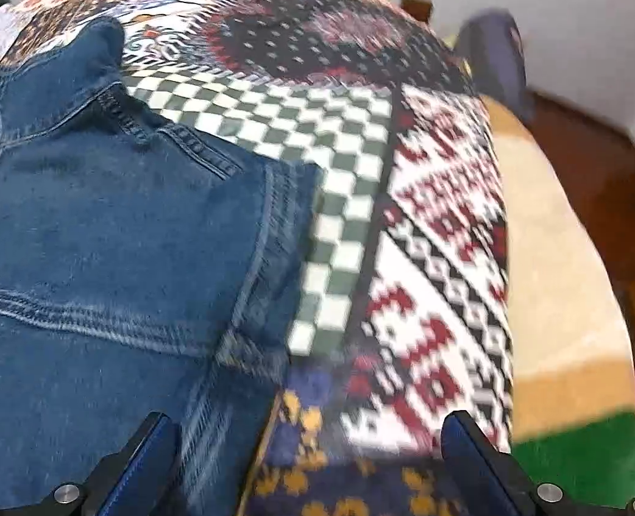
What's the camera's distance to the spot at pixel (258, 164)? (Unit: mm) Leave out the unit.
194
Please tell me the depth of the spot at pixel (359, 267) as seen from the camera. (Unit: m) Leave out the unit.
0.173
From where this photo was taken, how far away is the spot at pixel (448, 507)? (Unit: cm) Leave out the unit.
10.7
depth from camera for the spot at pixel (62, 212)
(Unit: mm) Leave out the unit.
173
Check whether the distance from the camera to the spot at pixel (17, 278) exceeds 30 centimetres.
no
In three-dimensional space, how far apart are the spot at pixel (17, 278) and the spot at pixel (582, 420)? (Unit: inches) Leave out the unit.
10.7
